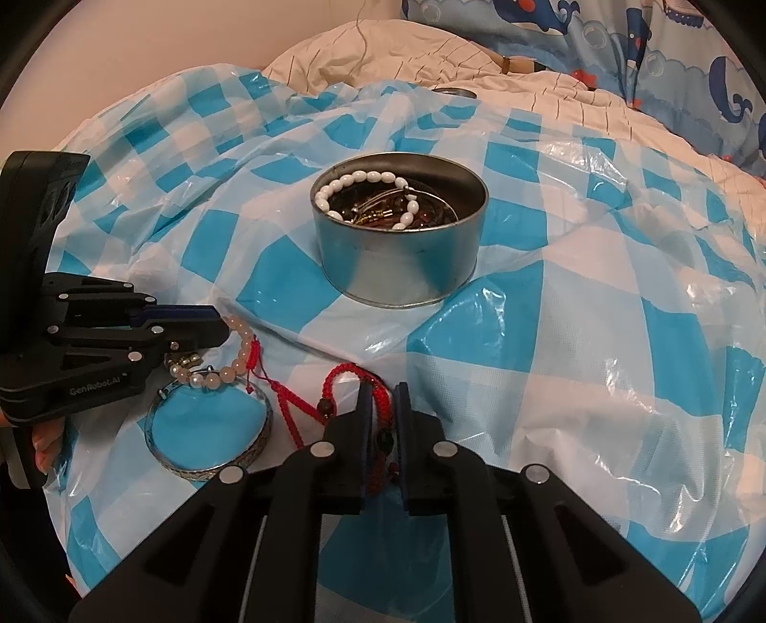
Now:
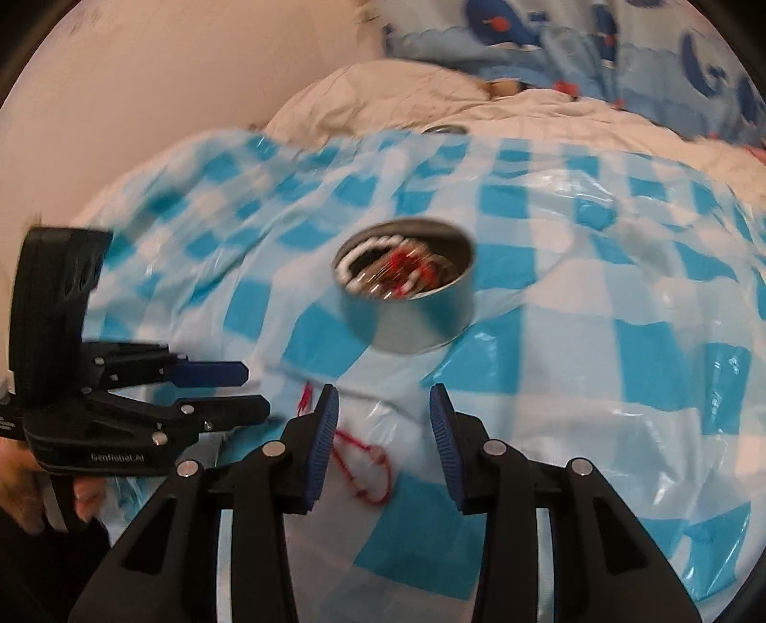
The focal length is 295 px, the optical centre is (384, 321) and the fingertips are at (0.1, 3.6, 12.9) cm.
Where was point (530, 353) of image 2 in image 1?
[546, 323]
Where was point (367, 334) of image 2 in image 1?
[342, 280]
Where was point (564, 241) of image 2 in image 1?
[577, 211]
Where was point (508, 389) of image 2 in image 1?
[516, 364]
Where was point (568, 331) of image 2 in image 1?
[592, 302]
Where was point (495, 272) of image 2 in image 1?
[500, 229]
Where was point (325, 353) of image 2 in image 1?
[288, 298]
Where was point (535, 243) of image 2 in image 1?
[546, 207]
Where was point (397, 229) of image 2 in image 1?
[390, 166]
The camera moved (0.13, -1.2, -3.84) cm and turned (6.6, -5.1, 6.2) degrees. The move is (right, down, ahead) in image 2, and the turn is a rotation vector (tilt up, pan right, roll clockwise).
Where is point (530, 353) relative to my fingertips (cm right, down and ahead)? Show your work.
Same point in image 1: (546, 323)
Lens distortion: noticeable, but triangulation still works here
Corrected for the turn = (546, 323) rotated by (-6.6, 5.1, -6.2) degrees = (584, 338)
Disparity in x = 584 − 530 = 54 px
Pixels from centre = 584 − 384 = 200 px
Depth = (focal length × move right − pixels from centre × move ahead) ÷ disparity = (295 × 0.13 − 200 × (-3.84)) ÷ 54 = (38.35 − (-768)) ÷ 54 = 806.35 ÷ 54 = 14.9 cm
Right of the camera ≈ 8.1 cm
Down from the camera ≈ 1.8 cm
From the fingertips = (right, down, depth) − fingertips = (8.1, 1.8, 14.9) − (0.1, 3.6, 12.9) = (8.0, -1.8, 2.0) cm
Between the fingers? no
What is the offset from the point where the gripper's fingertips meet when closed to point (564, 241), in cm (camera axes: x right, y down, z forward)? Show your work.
Same point in image 1: (577, 211)
Lens distortion: too large to triangulate
Depth ≈ 23.2 cm
Right of the camera ≈ 16.9 cm
Down from the camera ≈ -7.5 cm
From the fingertips = (right, down, depth) − fingertips = (16.9, -7.5, 23.2) − (0.1, 3.6, 12.9) = (16.8, -11.1, 10.3) cm
Between the fingers? no
